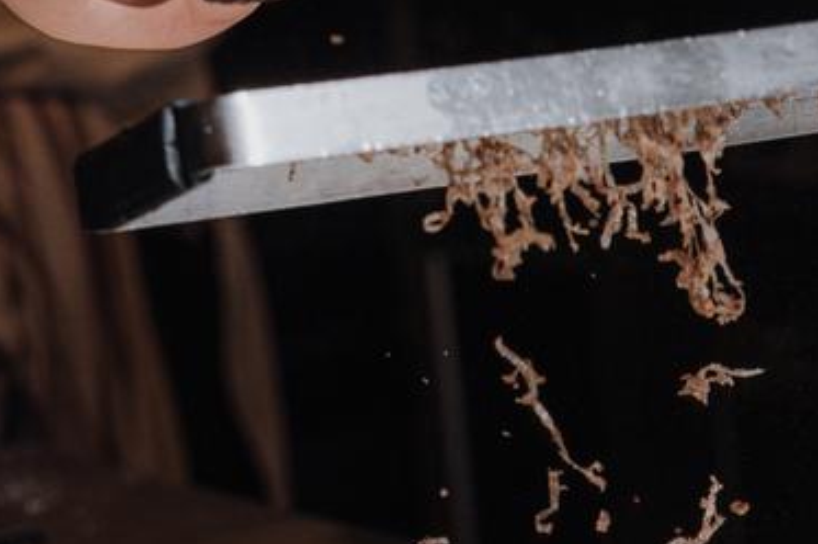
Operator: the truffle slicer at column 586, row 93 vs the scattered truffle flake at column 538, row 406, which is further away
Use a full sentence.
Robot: Between the scattered truffle flake at column 538, row 406 and the truffle slicer at column 586, row 93, the one that lies farther from the camera is the scattered truffle flake.
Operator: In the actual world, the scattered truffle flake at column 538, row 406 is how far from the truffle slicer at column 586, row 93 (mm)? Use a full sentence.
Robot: The scattered truffle flake at column 538, row 406 and the truffle slicer at column 586, row 93 are 112mm apart.
